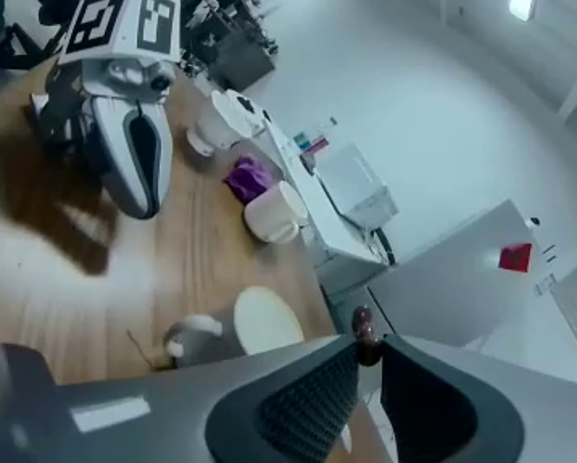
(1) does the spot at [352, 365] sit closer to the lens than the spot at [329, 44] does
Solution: Yes.
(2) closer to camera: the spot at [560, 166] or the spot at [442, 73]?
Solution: the spot at [560, 166]
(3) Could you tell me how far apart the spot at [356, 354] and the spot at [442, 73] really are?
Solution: I get 244.1 cm.
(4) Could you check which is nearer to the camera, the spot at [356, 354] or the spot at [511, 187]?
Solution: The spot at [356, 354] is closest.
